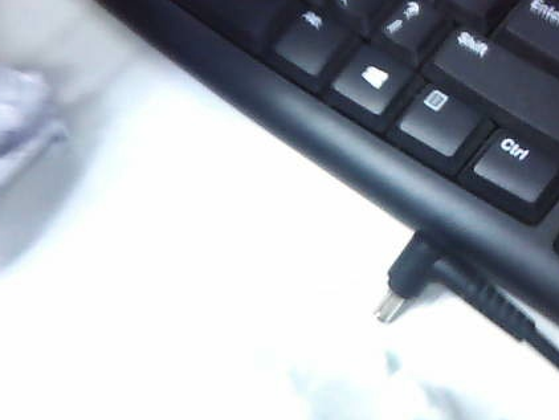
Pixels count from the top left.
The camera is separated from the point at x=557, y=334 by 151 millimeters.
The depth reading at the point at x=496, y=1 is 167 millimeters.
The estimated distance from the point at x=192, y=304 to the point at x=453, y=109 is 91 millimeters.
